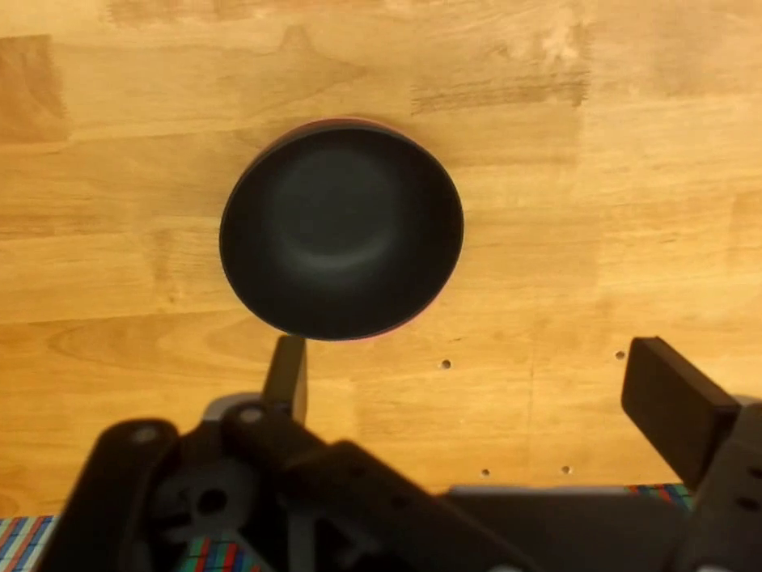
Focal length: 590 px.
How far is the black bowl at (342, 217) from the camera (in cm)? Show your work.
True size ~ 17.4 cm
Edges: (238, 181), (443, 283)
Size in the image = sqrt((443 - 238)**2 + (283 - 181)**2) = 229 px
Depth = focal length * true size / size in the image = 590 * 17.4 / 229 = 44.8 cm
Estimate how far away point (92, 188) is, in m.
0.49
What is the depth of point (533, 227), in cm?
50.6
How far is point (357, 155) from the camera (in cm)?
47.5
